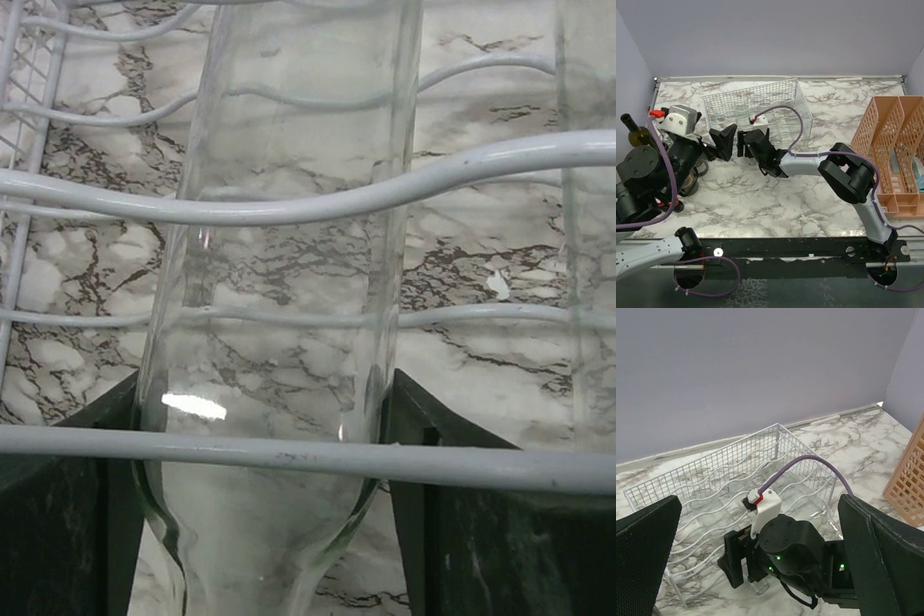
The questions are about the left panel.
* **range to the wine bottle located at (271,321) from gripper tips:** 4.1 centimeters
